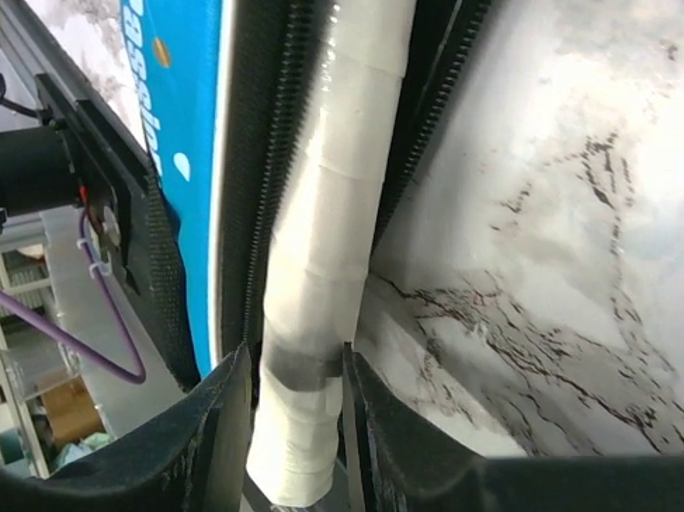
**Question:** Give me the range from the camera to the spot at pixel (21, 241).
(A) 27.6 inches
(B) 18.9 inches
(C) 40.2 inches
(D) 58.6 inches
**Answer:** A

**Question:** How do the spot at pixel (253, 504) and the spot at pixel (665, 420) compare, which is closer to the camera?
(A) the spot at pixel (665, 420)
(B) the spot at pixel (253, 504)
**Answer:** A

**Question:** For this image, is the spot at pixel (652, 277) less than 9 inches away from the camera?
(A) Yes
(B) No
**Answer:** A

